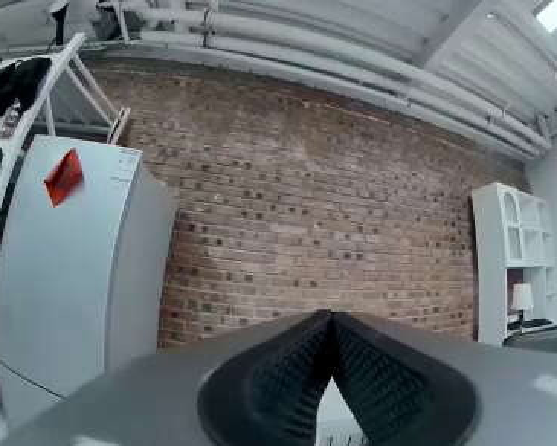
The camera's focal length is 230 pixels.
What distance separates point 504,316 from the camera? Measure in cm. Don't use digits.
one hundred one centimetres
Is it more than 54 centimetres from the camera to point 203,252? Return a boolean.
true
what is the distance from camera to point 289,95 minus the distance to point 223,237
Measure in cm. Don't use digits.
twenty-one centimetres
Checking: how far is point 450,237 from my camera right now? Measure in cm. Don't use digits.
one hundred thirty-nine centimetres
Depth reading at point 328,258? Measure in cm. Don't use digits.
one hundred twenty-eight centimetres
